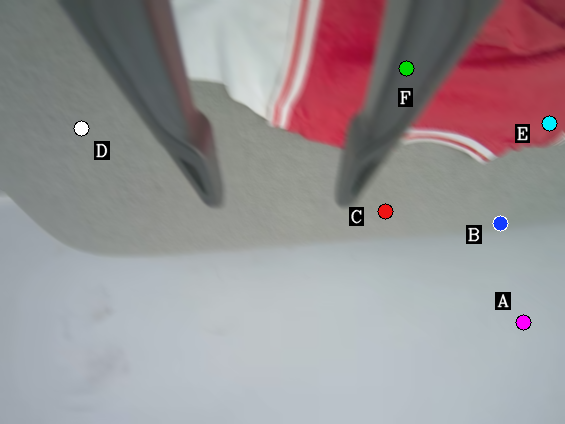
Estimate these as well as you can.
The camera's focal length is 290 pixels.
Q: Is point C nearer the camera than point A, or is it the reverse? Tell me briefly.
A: Point C.
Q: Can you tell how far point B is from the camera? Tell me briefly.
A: Looks like 445mm.
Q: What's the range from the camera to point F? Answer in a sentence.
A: The depth is 61mm.
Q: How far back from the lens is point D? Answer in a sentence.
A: It's about 234mm away.
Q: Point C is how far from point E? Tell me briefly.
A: Roughly 181mm.
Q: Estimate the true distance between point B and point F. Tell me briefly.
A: Looks like 503mm.
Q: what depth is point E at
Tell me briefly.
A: 263mm from the camera.
